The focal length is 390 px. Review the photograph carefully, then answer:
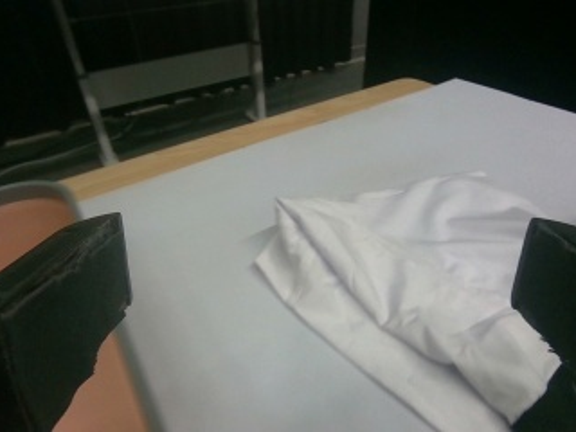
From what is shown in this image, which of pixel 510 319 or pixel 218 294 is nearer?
pixel 510 319

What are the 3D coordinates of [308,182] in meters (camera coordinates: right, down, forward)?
(0.021, -0.034, 0.405)

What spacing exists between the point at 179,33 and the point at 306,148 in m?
1.59

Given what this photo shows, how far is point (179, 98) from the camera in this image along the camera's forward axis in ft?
7.03

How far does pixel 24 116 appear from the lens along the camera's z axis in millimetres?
1821

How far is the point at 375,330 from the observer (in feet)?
0.84

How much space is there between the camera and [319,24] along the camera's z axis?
2396 mm

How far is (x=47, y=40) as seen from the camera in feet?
5.61

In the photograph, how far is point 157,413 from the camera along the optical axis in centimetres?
21.8

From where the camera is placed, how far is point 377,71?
5.102ft

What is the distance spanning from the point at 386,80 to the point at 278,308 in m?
1.46

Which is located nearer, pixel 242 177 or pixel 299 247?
pixel 299 247

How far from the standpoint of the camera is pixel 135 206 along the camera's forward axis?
0.38 meters

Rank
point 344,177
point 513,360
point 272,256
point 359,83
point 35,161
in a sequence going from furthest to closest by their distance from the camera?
point 359,83 → point 35,161 → point 344,177 → point 272,256 → point 513,360

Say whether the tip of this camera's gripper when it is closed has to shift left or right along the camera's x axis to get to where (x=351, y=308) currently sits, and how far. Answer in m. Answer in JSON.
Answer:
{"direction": "right", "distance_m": 0.035}

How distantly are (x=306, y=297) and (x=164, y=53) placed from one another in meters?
1.79

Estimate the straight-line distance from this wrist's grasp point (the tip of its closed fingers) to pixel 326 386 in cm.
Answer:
14.8

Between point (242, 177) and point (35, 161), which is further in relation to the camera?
point (35, 161)

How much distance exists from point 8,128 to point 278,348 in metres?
2.10

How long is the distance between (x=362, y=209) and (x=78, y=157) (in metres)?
1.77

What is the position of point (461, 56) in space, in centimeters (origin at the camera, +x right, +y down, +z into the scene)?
(53.5, -49.1, 120.3)

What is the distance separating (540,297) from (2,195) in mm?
289

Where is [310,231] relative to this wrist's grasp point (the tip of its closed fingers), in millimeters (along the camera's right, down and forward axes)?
(9, 4, 195)

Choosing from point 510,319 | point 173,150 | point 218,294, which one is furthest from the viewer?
point 173,150

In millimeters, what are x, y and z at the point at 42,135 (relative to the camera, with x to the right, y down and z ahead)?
(-1221, -398, 1918)

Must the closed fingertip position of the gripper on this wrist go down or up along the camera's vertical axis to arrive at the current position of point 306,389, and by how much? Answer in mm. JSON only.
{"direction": "down", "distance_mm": 94}

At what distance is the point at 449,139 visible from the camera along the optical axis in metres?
0.47
